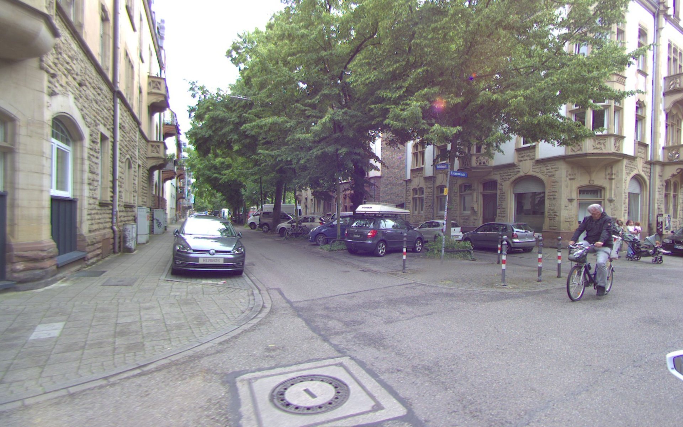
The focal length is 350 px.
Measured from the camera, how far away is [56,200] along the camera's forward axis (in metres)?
7.84

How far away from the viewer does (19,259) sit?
628 cm

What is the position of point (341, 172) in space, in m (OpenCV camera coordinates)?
(-0.12, -1.76, 14.80)

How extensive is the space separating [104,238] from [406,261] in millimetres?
9661

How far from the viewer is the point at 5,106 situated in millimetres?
6098

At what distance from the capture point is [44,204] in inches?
271

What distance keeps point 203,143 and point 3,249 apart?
69.2 ft

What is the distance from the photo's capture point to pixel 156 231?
22625mm

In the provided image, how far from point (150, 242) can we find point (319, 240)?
24.5ft

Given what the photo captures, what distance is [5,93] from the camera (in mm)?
6076

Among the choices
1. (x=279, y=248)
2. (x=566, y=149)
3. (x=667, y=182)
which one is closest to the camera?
(x=279, y=248)

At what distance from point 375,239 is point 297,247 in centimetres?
390

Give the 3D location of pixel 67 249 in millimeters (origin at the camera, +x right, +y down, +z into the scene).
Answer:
(-6779, 785, 8564)

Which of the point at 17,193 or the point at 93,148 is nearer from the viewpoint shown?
the point at 17,193

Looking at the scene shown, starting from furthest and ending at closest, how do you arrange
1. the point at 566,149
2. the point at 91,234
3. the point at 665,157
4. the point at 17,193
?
the point at 665,157, the point at 566,149, the point at 91,234, the point at 17,193

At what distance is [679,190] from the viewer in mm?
21334

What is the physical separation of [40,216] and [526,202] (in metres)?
23.9

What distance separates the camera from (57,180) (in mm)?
8789

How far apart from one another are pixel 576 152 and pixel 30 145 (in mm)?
20321

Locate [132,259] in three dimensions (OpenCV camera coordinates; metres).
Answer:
(-6.22, 1.22, 10.27)

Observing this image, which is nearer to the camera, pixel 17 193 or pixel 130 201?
pixel 17 193

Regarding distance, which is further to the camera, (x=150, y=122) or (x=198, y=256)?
(x=150, y=122)

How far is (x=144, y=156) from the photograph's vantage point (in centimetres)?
2030
